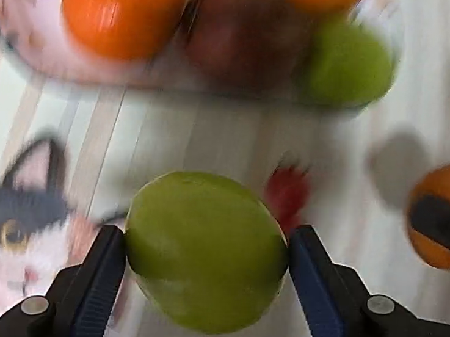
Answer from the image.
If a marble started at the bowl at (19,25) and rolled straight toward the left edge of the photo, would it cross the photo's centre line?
no
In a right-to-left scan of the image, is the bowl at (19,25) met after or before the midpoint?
after
